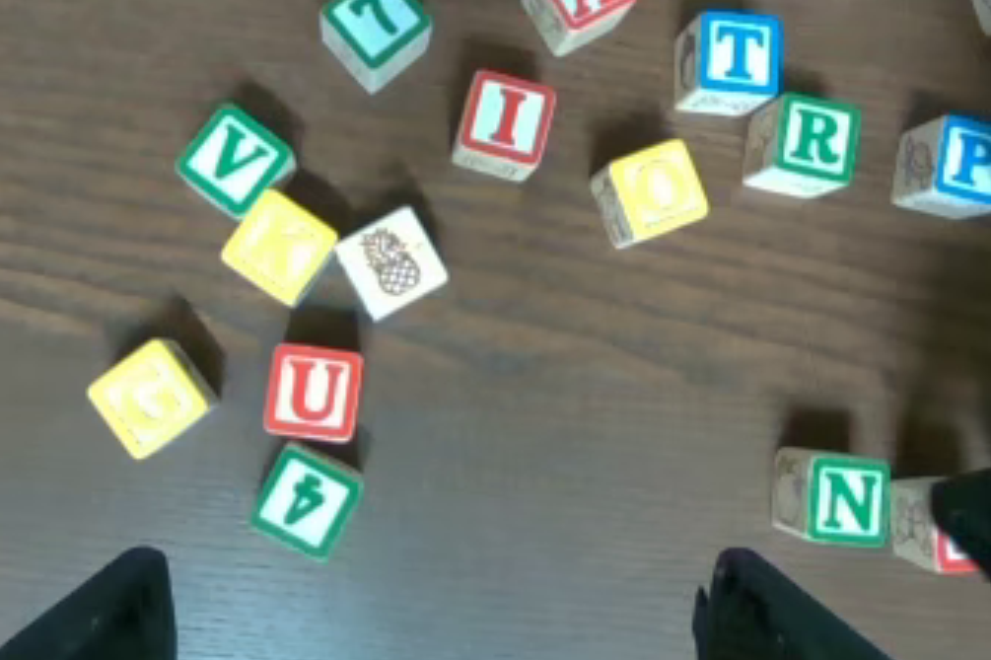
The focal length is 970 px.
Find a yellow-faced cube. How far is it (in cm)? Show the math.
Pixel: (282, 244)
Opposite edges: (242, 220), (317, 273)
Apparent size = sqrt((317 - 242)**2 + (273 - 220)**2) = 92 px
Real size ~ 3.2 cm
Depth = focal length * real size / apparent size = 970 * 3.2 / 92 = 33.7 cm
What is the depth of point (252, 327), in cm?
35.9
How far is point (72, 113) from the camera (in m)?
0.36
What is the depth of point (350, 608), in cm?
35.2
